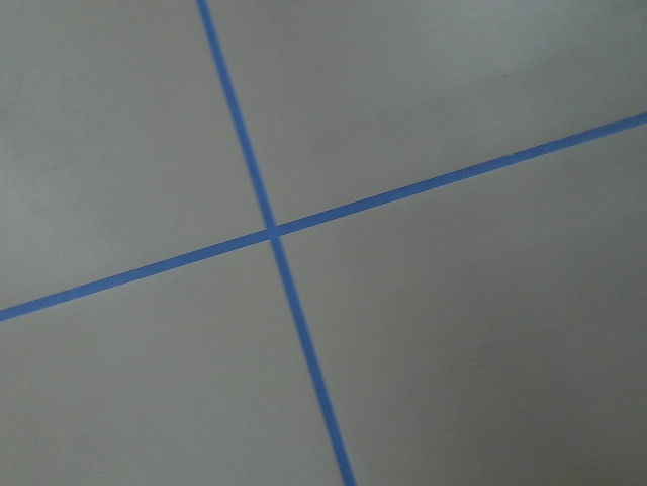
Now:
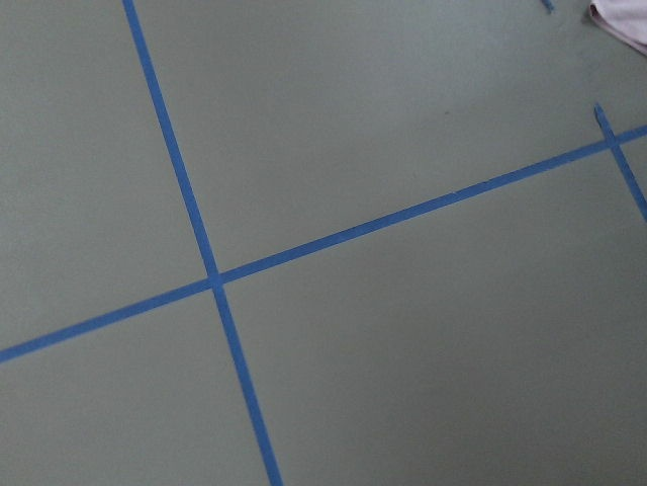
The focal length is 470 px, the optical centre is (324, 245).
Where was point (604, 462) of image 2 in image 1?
out of view
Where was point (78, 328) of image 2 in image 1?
[143, 272]
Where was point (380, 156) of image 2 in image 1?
[437, 116]
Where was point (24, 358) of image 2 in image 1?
[93, 298]
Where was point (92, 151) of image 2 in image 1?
[159, 105]
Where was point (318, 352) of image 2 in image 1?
[371, 305]
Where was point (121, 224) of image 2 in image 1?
[185, 175]
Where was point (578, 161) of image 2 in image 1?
out of view
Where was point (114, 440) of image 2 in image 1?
[175, 378]
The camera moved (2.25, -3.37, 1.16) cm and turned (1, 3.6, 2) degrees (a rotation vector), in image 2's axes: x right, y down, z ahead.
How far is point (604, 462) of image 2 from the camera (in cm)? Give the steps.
In image 1: out of view, so can't triangulate
Estimated depth ≈ 40.7 cm
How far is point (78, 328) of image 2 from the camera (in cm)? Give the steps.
In image 1: (143, 272)
Lens distortion: small
Corrected for the turn = (143, 272) rotated by (-1, -3.6, -2) degrees = (109, 288)
Parallax in y = 288 − 328 = -40 px
Pixels from centre = 288 − 245 = 43 px
Depth = (focal length × move down − pixels from centre × move ahead) / parallax = (470 × (-3.37) − 43 × 1.16) / (-40) = (-1583.9 − 49.88) / (-40) = -1633.78 / (-40) = 40.8 cm
